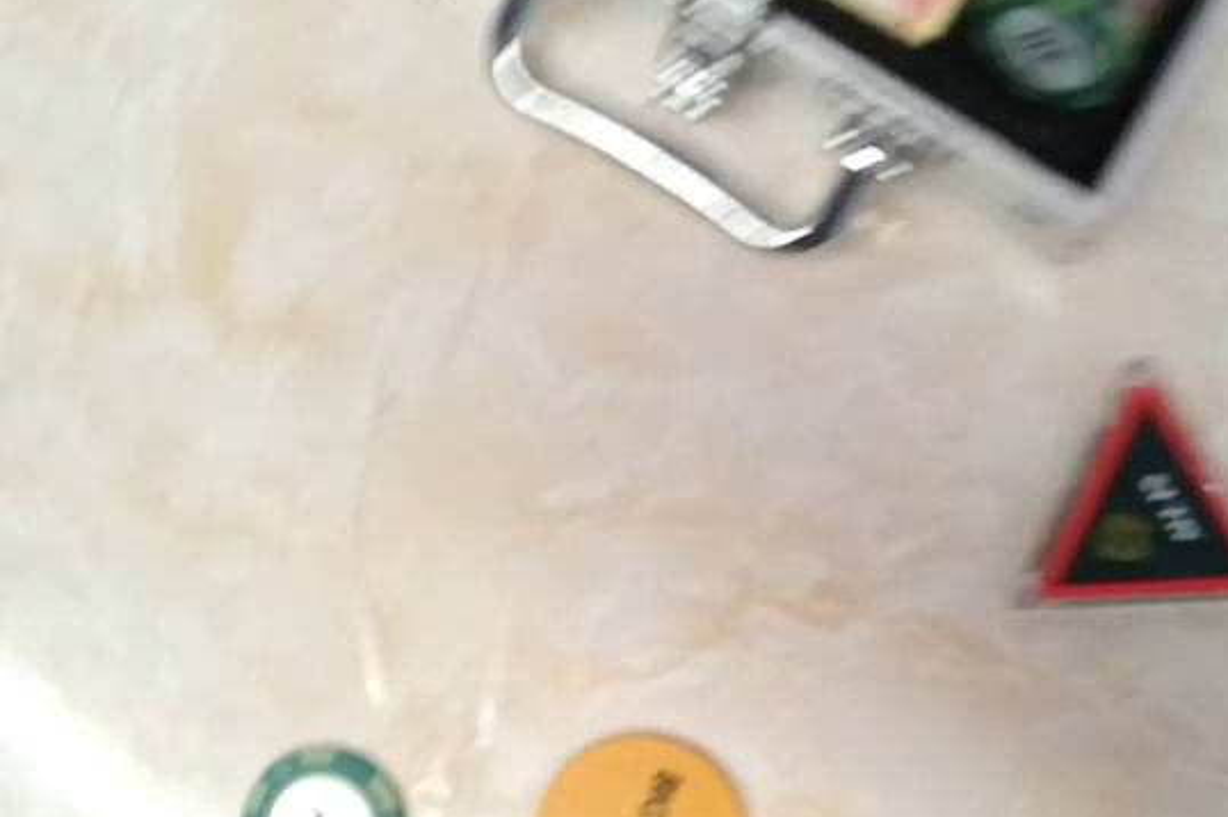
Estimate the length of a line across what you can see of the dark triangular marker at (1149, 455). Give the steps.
Physical size ≈ 5.3 cm
Endpoints: (1146, 379), (1156, 598)
Apparent size = √((1156 - 1146)² + (598 - 379)²) = 219 px
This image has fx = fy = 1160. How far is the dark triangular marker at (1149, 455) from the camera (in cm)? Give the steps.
Distance from the camera = focal length · physical size / apparent size = 1160 · 5.3 / 219 = 28.1 cm
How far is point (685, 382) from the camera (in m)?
0.282
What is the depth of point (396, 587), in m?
0.271
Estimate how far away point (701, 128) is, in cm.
29.5
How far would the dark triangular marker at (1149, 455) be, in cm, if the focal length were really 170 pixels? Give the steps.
Distance from the camera = focal length · physical size / apparent size = 170 · 5.3 / 219 = 4.1 cm
